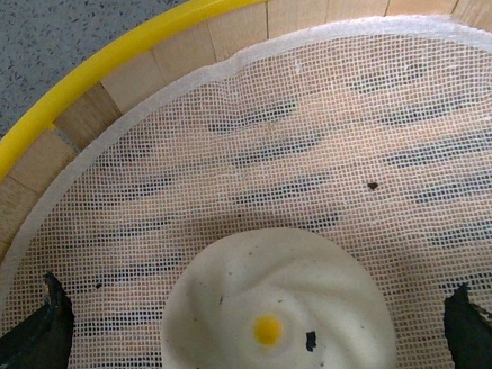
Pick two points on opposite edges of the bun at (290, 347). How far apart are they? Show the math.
Actual size ≈ 5.4 cm
Edge pixels: (161, 356), (396, 340)
Apparent size = √((396 - 161)² + (356 - 340)²) = 236 px
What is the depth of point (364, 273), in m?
0.108
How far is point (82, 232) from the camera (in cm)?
14.1
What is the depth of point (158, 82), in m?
0.135
